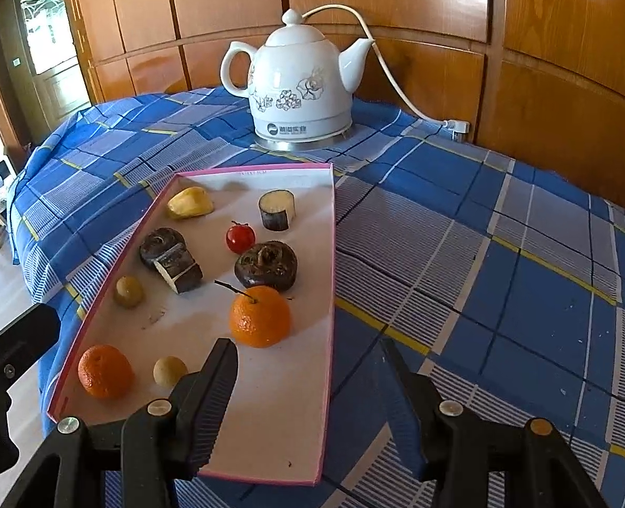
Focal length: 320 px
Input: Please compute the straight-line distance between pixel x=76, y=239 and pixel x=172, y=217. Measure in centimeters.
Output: 12.4
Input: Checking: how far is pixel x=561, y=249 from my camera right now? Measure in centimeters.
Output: 27.5
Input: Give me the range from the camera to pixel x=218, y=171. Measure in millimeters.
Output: 352
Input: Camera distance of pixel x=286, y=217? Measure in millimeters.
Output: 297
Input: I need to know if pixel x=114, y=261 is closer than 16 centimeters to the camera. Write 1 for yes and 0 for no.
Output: 0
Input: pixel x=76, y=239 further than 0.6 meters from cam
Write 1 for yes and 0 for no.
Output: 0
